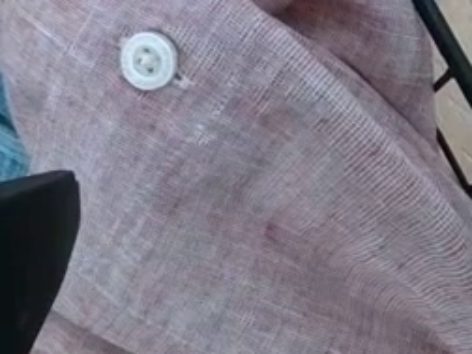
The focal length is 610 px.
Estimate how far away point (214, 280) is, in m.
0.146
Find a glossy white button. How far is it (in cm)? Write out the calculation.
Position in the image: (147, 49)
Endpoints: (120, 60), (177, 60)
Span in pixels = 177 - 120 = 57 px
Real span ~ 1.3 cm
Distance from the camera = focal length * real span / span in pixels = 610 * 1.3 / 57 = 13.9 cm
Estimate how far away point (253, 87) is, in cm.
13.2
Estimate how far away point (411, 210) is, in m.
0.124
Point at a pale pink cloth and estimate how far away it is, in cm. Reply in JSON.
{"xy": [285, 300], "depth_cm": 14.8}
